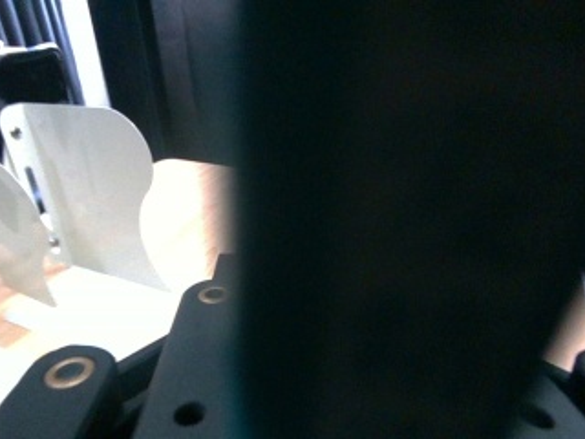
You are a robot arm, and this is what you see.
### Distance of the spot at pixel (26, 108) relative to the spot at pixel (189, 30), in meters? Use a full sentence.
Measured in 3D, the distance from the spot at pixel (189, 30) to the spot at pixel (26, 108) is 1.309 meters.

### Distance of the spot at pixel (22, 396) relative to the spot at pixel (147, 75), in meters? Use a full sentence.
Measured in 3D, the distance from the spot at pixel (147, 75) to the spot at pixel (22, 396) is 1.589 meters.

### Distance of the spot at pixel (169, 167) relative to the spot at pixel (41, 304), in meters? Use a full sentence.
Measured in 3D, the distance from the spot at pixel (41, 304) to the spot at pixel (169, 167) is 0.348 meters.

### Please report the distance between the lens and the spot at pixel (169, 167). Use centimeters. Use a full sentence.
The spot at pixel (169, 167) lies at roughly 66.1 centimeters from the camera.

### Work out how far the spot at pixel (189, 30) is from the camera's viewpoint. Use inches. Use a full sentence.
The range from the camera to the spot at pixel (189, 30) is 58.0 inches.

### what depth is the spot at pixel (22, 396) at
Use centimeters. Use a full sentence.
The distance between the lens and the spot at pixel (22, 396) is 5.2 centimeters.

